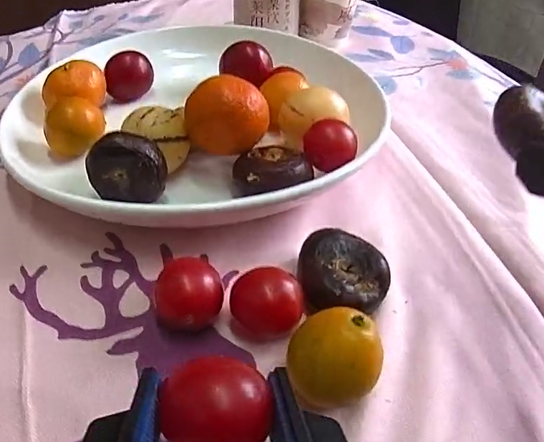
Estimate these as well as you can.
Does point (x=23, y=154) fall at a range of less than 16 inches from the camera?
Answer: Yes
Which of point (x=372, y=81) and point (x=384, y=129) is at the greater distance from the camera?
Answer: point (x=372, y=81)
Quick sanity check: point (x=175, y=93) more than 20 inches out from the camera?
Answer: No
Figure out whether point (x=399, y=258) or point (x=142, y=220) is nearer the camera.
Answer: point (x=142, y=220)
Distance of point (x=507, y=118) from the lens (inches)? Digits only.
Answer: 5.4
